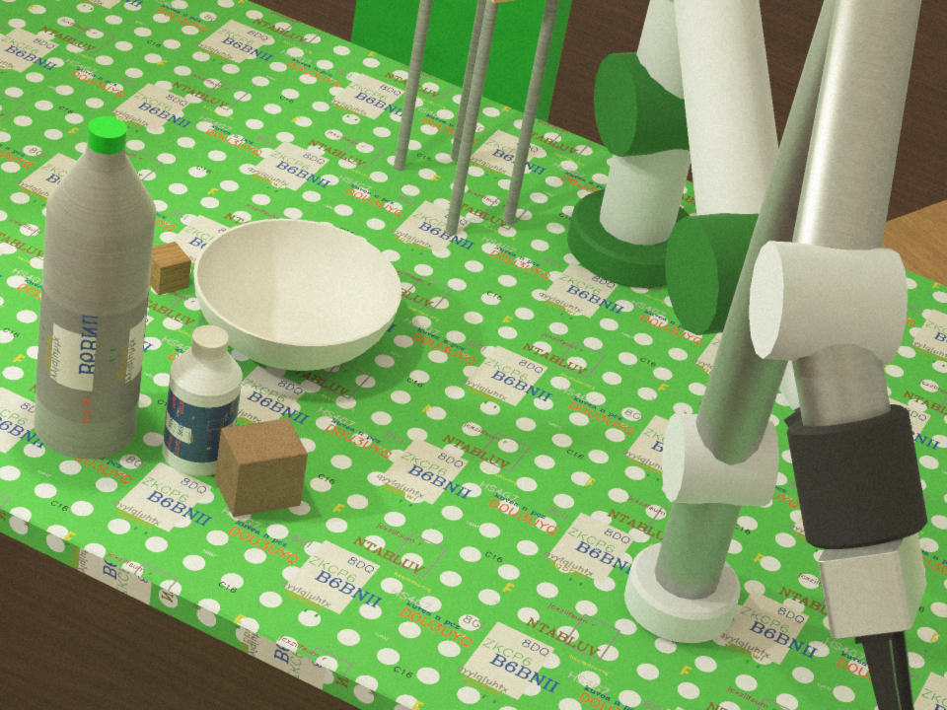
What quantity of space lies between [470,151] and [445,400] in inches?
10.88

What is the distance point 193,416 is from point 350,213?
0.434 m

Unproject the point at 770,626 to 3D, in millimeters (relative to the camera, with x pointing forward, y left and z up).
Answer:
(2113, -249, -228)

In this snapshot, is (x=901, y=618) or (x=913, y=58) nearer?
(x=901, y=618)

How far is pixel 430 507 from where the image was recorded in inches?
85.21

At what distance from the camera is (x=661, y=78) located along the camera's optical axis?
7.675 feet

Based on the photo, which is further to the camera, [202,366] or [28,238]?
[28,238]

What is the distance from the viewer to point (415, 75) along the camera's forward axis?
8.146ft

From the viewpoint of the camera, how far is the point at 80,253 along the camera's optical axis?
6.600 feet

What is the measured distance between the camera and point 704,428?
77.61 inches

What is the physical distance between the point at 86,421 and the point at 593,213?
608mm

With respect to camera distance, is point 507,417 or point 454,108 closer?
point 507,417

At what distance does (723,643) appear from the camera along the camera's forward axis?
208.9cm

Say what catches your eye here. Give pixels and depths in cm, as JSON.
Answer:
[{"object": "block", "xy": [170, 268], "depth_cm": 232.2}, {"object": "bowl", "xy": [296, 292], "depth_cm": 235.6}]

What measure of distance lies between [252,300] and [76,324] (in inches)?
12.09

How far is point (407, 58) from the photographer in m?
3.867

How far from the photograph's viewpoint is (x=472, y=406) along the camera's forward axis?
89.71 inches

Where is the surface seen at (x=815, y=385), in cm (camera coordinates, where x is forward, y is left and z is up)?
(150.9, -20.5, -1.8)
